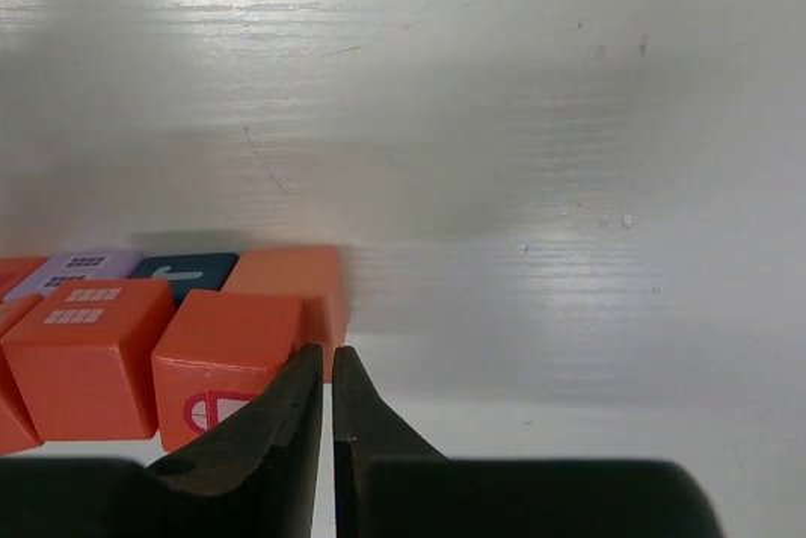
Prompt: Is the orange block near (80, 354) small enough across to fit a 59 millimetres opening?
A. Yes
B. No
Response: A

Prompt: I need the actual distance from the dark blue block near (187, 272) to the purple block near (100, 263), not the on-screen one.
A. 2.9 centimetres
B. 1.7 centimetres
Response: A

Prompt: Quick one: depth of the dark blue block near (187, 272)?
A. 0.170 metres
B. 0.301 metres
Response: A

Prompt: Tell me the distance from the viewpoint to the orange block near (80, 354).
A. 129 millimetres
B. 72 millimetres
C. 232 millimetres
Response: A

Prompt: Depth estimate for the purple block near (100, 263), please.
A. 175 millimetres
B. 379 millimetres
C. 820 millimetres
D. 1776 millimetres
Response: A

